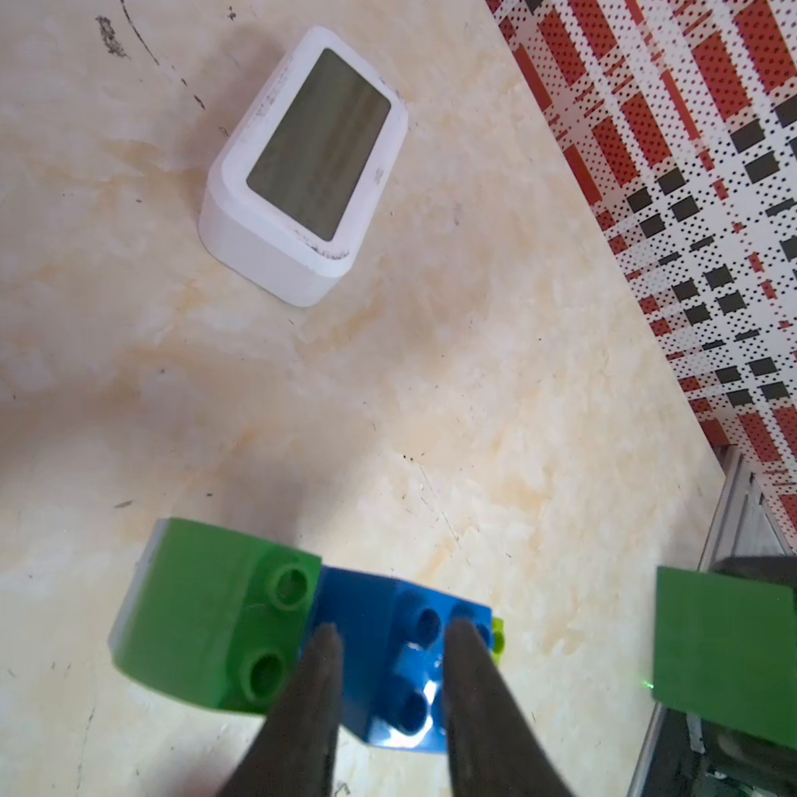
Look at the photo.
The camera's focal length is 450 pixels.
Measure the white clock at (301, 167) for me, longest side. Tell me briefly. 140 millimetres or so.
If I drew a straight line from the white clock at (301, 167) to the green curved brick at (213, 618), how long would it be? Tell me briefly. That's roughly 198 millimetres.
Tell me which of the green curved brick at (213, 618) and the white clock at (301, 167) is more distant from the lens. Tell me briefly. The white clock, I'd say.
